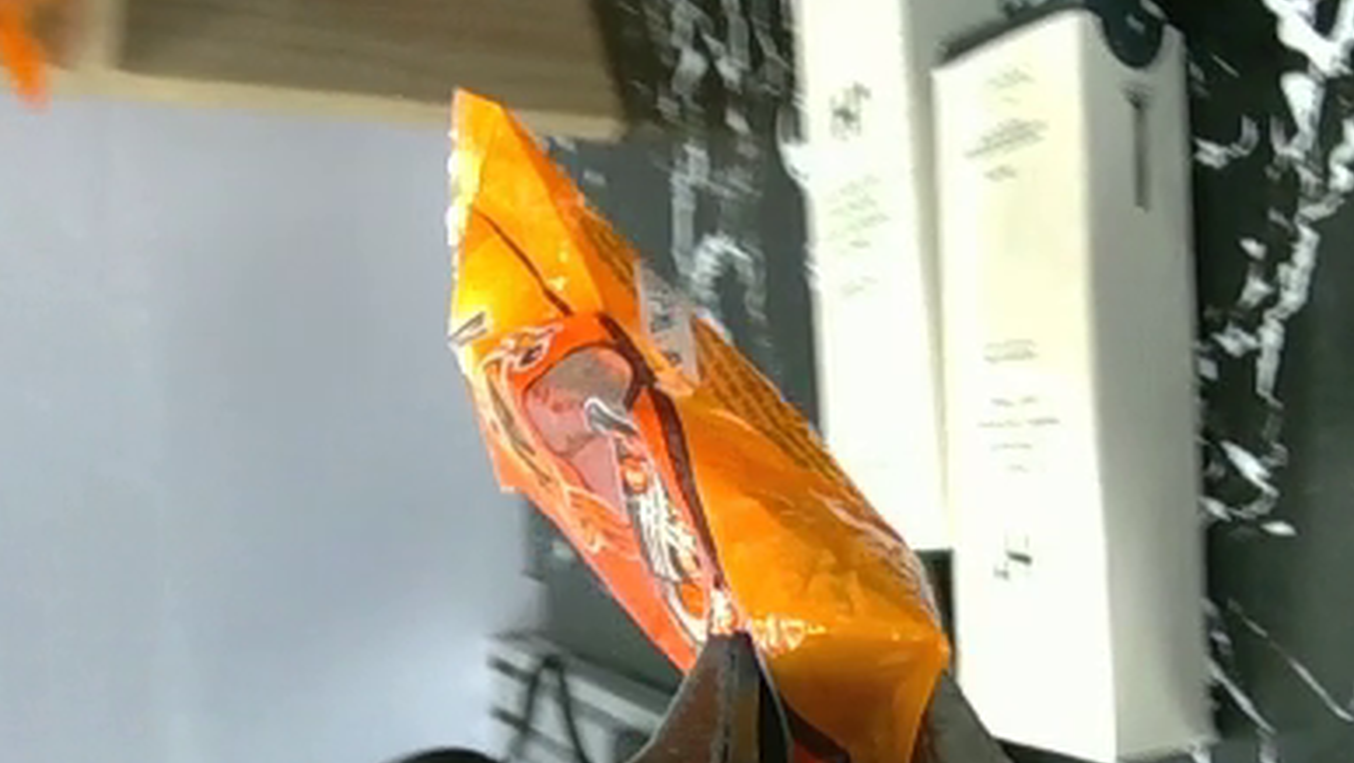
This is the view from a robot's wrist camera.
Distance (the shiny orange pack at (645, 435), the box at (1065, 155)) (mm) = 171
